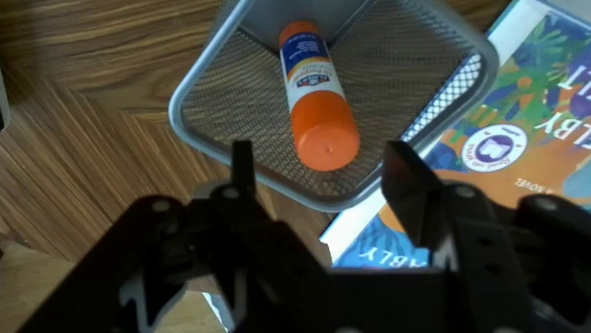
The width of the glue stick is 2.5 cm.
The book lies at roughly 27.8 cm from the camera.
